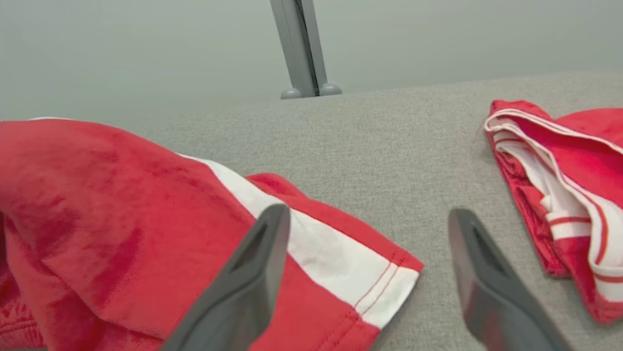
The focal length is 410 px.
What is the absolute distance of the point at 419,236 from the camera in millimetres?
237

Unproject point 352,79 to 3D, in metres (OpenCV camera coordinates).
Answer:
(0.073, -0.170, 0.717)

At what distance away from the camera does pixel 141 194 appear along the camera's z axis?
0.221m

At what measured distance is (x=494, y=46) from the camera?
636 mm

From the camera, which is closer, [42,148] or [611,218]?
[611,218]

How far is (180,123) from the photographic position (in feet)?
1.424

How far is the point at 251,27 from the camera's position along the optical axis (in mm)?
684

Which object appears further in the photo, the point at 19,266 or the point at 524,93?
the point at 524,93

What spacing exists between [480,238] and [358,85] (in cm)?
65.5

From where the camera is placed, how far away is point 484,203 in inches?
9.78

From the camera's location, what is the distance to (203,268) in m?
0.203

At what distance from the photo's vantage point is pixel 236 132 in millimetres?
391

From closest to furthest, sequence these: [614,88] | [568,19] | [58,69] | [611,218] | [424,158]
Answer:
[611,218]
[424,158]
[614,88]
[568,19]
[58,69]

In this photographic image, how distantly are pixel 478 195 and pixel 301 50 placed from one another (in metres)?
0.512

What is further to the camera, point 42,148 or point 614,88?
point 614,88

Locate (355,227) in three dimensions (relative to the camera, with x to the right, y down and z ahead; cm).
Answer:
(2.5, 2.9, 22.7)

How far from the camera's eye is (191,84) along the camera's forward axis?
2.500 ft

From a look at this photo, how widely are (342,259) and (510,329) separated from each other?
142 mm

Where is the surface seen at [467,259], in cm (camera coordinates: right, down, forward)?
(3.4, 1.9, 8.5)

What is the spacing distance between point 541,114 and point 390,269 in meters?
0.169

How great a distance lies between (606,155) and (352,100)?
0.817 feet

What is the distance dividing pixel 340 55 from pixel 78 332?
0.587 m

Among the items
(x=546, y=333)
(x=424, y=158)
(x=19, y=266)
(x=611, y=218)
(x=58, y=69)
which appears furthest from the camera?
(x=58, y=69)
